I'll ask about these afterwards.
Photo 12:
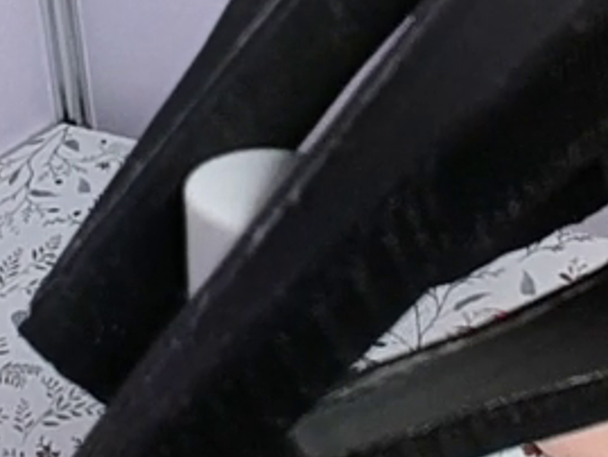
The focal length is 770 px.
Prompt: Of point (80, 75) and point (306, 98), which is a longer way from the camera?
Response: point (80, 75)

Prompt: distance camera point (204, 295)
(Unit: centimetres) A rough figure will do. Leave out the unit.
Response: 6

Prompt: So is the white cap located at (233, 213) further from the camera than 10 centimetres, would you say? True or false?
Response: False.

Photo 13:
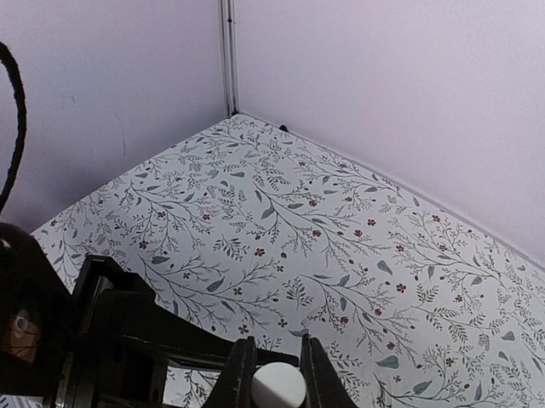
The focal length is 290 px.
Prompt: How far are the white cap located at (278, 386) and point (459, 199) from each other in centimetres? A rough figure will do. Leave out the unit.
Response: 61

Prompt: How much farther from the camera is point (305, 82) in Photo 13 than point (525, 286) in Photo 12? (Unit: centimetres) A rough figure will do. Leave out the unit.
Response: 9

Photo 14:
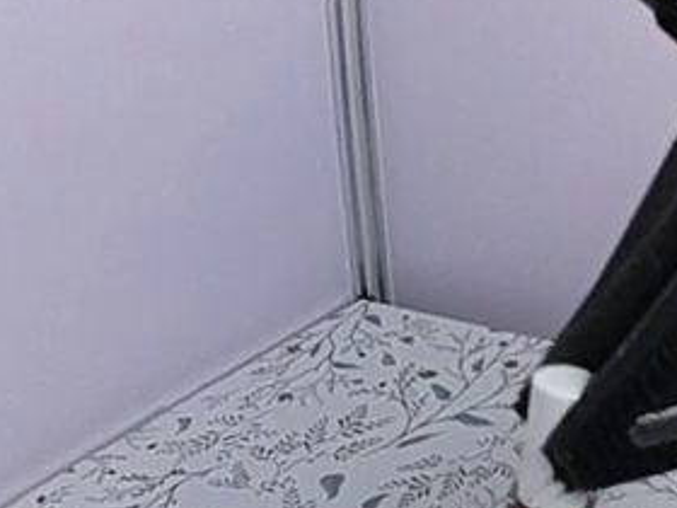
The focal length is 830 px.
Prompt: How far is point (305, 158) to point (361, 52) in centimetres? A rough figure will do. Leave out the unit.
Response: 13

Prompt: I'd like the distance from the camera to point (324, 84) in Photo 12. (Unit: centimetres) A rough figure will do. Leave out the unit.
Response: 7

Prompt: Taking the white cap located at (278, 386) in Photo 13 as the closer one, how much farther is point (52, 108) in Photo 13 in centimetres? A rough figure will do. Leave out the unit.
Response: 40

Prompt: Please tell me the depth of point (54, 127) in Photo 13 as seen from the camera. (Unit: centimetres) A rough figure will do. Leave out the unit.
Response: 49

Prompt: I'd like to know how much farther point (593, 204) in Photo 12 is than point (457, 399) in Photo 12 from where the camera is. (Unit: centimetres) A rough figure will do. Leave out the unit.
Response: 3

